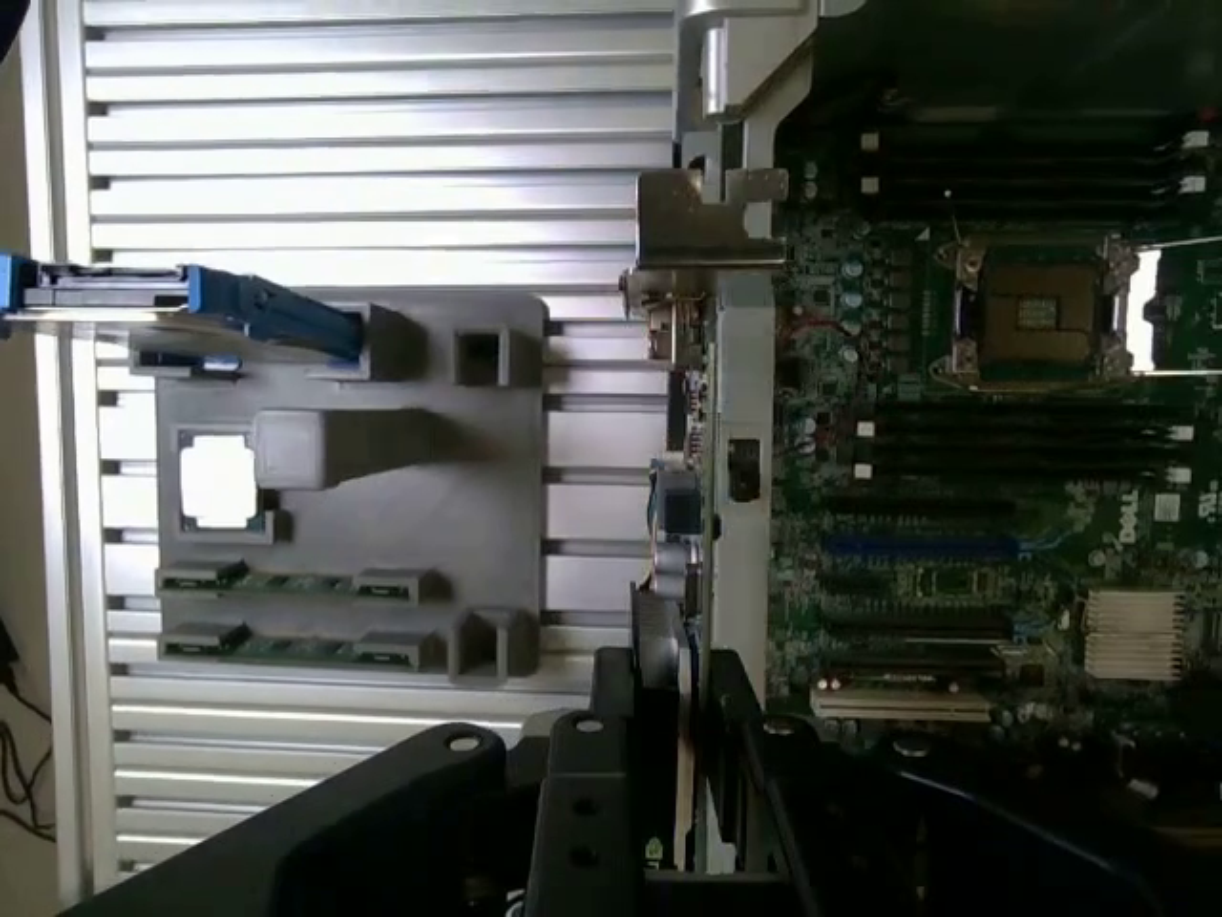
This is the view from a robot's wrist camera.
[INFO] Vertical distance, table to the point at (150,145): 0 inches
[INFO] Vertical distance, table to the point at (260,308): 5 inches
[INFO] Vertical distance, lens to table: 16 inches
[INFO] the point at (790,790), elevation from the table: 12 inches
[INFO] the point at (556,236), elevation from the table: 0 inches
